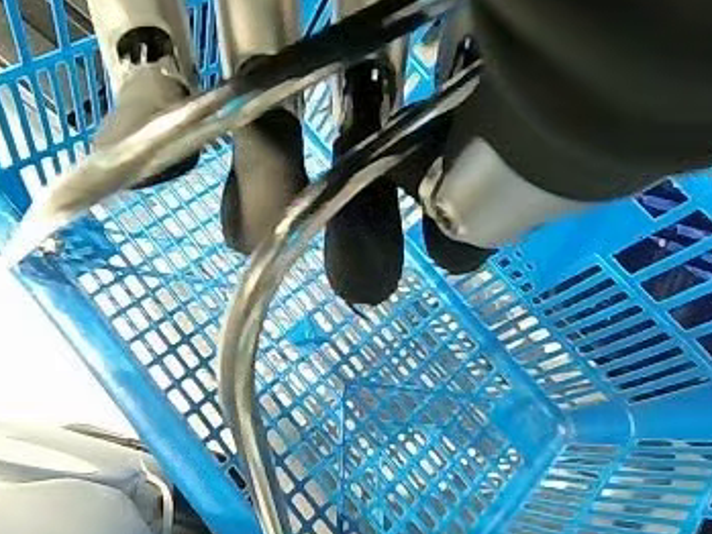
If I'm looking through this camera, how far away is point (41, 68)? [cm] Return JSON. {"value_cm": 29.8}
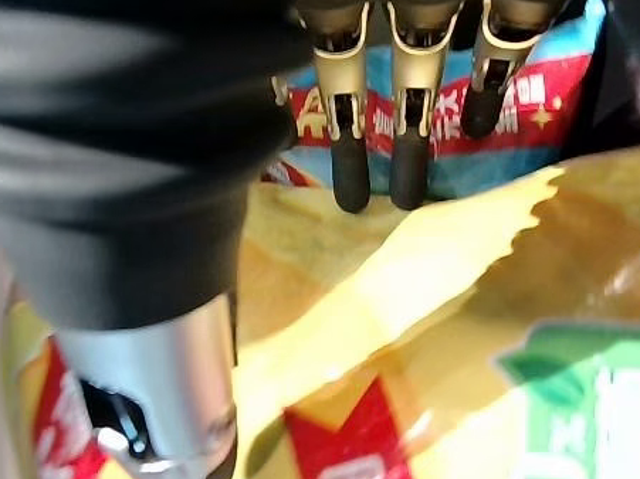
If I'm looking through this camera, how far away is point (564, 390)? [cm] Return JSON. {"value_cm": 9.6}
